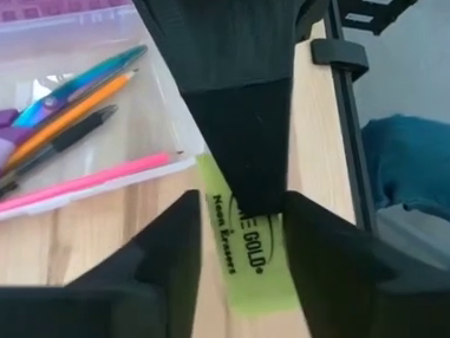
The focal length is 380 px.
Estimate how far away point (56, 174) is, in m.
0.258
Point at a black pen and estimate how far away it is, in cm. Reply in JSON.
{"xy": [78, 131], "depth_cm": 26.2}
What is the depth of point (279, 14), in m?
0.090
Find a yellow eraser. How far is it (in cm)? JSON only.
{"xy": [248, 235], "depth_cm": 10.3}
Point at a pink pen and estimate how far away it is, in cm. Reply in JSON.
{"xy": [156, 161], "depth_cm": 27.1}
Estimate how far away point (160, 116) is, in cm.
28.9
